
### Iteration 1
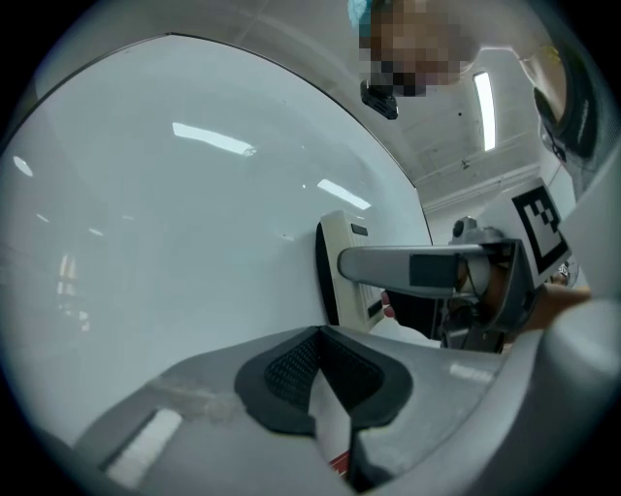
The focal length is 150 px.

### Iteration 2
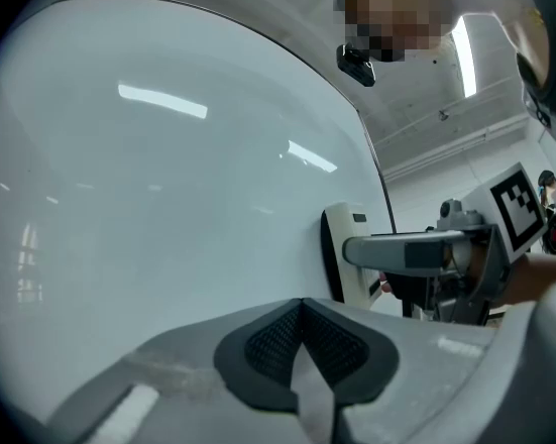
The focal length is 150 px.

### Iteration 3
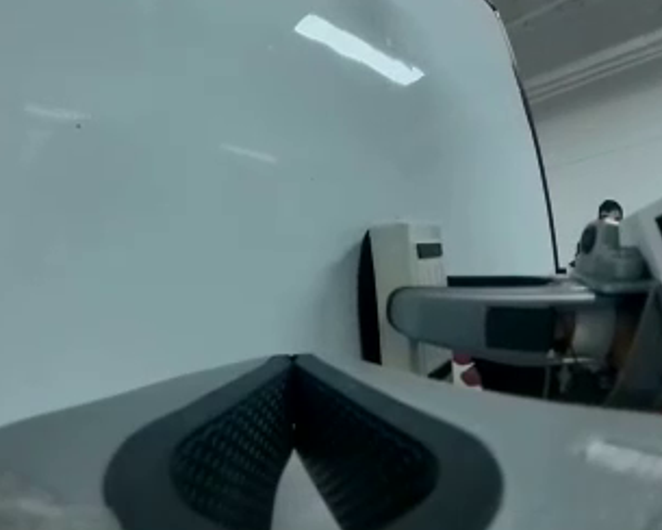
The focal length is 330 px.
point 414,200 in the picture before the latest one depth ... 2.5 m
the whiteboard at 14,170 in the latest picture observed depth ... 0.1 m
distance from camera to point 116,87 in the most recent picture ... 0.1 m
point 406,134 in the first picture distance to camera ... 2.0 m
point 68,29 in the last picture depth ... 0.1 m
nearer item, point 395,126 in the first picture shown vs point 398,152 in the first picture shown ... point 395,126 in the first picture shown
